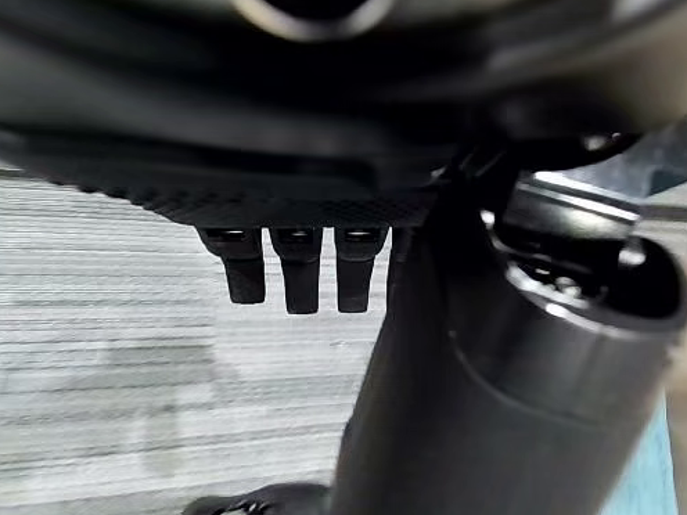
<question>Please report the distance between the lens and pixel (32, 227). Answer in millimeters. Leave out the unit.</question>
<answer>582</answer>
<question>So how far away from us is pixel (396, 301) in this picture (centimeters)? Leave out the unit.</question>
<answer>7.8</answer>
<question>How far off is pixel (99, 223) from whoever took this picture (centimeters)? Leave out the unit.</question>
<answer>60.1</answer>
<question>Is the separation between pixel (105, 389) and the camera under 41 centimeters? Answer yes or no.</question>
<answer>no</answer>
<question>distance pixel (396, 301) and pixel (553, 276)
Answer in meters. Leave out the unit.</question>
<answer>0.027</answer>
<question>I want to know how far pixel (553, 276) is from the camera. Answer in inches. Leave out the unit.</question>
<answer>2.5</answer>
